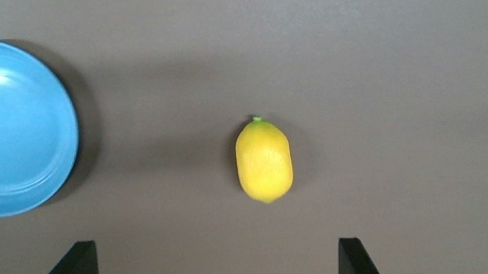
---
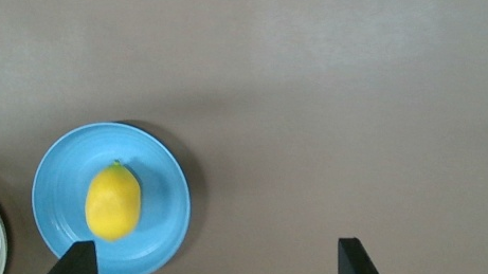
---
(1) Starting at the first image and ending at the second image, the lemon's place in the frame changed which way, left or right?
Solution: Left
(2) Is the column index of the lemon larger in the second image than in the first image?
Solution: No
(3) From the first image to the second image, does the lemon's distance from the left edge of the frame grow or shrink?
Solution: Shrink
